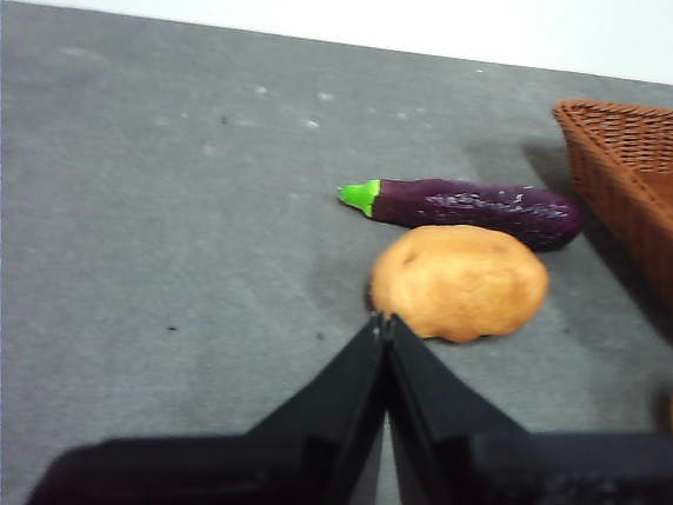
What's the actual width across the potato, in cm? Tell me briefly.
I'd estimate 6.2 cm.
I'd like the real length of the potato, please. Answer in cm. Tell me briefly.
I'd say 9.4 cm.
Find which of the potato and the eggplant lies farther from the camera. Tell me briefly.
The eggplant is farther.
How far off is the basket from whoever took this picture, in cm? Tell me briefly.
Close to 32.0 cm.
